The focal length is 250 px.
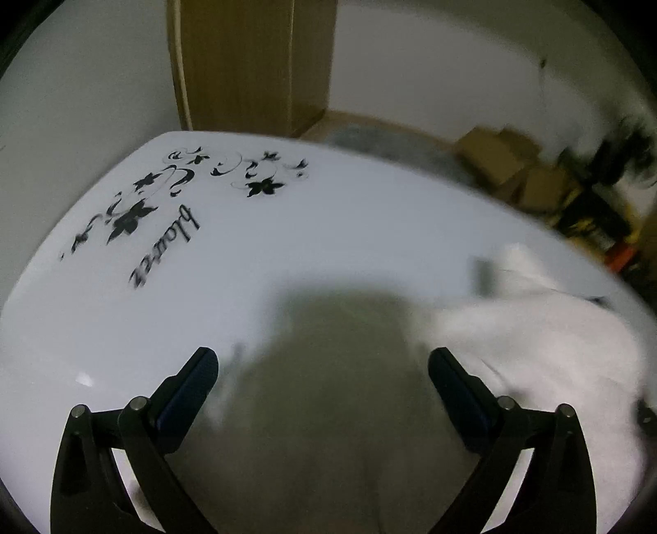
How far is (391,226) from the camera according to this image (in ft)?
0.730

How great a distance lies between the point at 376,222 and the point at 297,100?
0.976m

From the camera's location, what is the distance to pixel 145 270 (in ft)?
0.568

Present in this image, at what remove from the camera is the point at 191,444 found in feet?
0.343

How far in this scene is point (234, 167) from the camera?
0.268 metres

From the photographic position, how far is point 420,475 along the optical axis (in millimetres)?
102

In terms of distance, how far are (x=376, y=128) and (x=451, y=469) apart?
5.045ft

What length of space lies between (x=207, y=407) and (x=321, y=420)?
2.65 inches

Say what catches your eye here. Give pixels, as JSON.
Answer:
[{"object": "garment", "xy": [534, 341]}, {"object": "wooden cabinet", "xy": [250, 61]}]

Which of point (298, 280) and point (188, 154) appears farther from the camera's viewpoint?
point (188, 154)

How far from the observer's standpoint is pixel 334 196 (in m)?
0.244

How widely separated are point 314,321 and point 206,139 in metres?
0.336

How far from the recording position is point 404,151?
3.731ft

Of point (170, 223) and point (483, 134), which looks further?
point (483, 134)

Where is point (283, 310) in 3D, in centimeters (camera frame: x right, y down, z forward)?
(-3.0, 2.5, 16.5)

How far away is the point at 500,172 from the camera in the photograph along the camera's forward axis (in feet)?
2.675

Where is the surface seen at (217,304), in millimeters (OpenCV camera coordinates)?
(-77, 22, 163)

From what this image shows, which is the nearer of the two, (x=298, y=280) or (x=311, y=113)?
(x=298, y=280)
